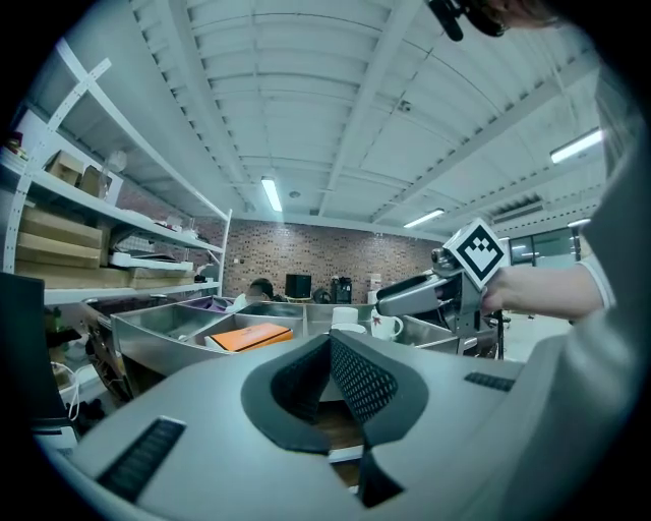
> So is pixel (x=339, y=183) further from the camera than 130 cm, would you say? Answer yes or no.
yes
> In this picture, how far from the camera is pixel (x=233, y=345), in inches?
about 8.1 in
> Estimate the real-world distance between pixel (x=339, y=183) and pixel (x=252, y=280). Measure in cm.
about 275.3 cm
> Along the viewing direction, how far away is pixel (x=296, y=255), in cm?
about 353.9 cm
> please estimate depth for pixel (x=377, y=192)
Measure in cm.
about 290.3 cm
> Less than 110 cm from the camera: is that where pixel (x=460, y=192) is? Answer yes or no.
no
